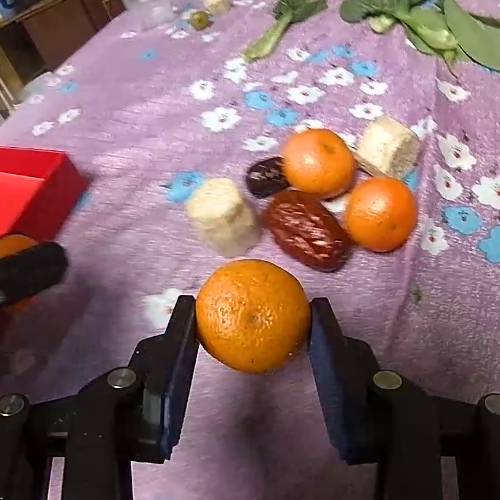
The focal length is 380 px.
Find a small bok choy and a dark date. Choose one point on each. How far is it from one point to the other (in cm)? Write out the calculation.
Small bok choy: pixel (294, 7), depth ≈ 36.0 cm
Dark date: pixel (301, 224), depth ≈ 16.5 cm
Offset in the image plane ≈ 22.2 cm
Depth offset = 36.0 − 16.5 = 19.5 cm
Straight-line distance = √(offset in the image plane² + depth offset²) = √(22.2² + 19.5²) = 29.5 cm
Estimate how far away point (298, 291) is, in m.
0.112
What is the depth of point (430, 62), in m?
0.253
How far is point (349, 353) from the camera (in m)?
0.086
